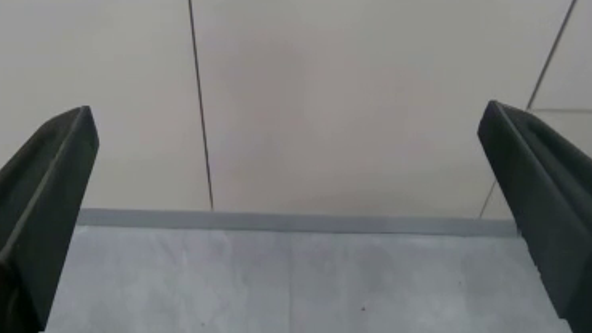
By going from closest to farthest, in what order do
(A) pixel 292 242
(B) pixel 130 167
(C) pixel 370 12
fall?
1. (C) pixel 370 12
2. (B) pixel 130 167
3. (A) pixel 292 242

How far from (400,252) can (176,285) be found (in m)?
0.380

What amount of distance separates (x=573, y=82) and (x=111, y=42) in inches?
21.95

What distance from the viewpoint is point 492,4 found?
56.4 cm

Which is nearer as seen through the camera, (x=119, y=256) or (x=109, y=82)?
(x=109, y=82)

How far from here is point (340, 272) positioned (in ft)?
2.850

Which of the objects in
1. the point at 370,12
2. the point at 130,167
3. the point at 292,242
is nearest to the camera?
the point at 370,12

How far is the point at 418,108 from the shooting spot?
668mm

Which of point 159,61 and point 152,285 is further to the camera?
point 152,285

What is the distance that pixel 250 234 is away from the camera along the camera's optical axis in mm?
908

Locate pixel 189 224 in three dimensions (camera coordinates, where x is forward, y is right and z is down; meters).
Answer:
(0.900, -0.188, 0.103)

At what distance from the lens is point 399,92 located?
0.648 metres

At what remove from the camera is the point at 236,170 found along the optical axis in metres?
0.744

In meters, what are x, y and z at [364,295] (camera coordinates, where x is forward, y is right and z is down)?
(0.843, 0.106, 0.205)

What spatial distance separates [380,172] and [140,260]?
429 mm

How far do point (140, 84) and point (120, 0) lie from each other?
11.4cm

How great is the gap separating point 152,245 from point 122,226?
0.070m

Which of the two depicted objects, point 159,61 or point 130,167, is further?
point 130,167

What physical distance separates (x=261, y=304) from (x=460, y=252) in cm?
35.0

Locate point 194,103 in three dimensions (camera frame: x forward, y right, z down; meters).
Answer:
(0.650, -0.131, -0.081)

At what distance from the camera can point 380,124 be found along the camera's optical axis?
0.687 meters

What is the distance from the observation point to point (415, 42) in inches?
23.49

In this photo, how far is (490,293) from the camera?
2.811 ft
